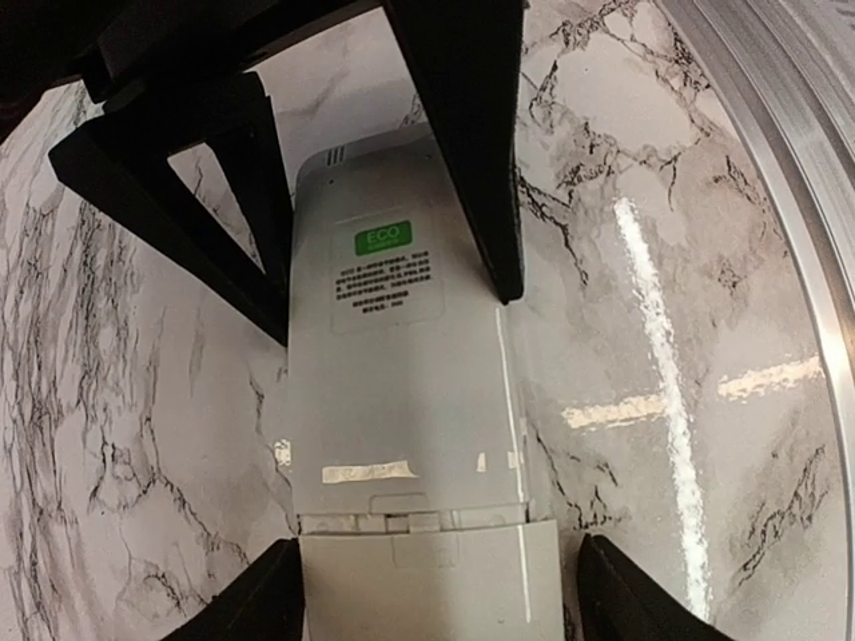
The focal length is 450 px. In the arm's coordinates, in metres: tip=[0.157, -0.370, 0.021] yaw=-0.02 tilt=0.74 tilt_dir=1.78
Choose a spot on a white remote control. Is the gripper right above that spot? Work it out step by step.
White remote control: pixel (402, 387)
Going straight down, the gripper lands at: (440, 564)
Error right in the image ≈ -0.006 m
Error up in the image ≈ 0.040 m
Image right, in the arm's axes = (cos(yaw), sin(yaw)) = (cos(-0.02), sin(-0.02)) = (1.000, -0.020)
Image up, in the arm's axes = (-sin(yaw), cos(yaw)) = (0.020, 1.000)
Move = error right * image right + error up * image up = -0.006 * (1.000, -0.020) + 0.040 * (0.020, 1.000) = (-0.005, 0.040) m
Goal = tip + move = (0.157, -0.370) + (-0.005, 0.040) = (0.152, -0.330) m
Length of the move = sqrt((-0.005)^2 + 0.040^2) = 0.040 m
Lined up (within 0.02 m)? 0.040 >= 0.02, so no
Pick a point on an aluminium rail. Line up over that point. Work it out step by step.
Aluminium rail: pixel (788, 160)
Going straight down, the gripper lands at: (440, 564)
Error right in the image ≈ 0.116 m
Error up in the image ≈ 0.106 m
Image right, in the arm's axes = (cos(yaw), sin(yaw)) = (cos(-0.02), sin(-0.02)) = (1.000, -0.020)
Image up, in the arm's axes = (-sin(yaw), cos(yaw)) = (0.020, 1.000)
Move = error right * image right + error up * image up = 0.116 * (1.000, -0.020) + 0.106 * (0.020, 1.000) = (0.118, 0.104) m
Goal = tip + move = (0.157, -0.370) + (0.118, 0.104) = (0.275, -0.266) m
Length of the move = sqrt(0.118^2 + 0.104^2) = 0.157 m
Lined up already (within 0.02 m)? 0.157 >= 0.02, so no
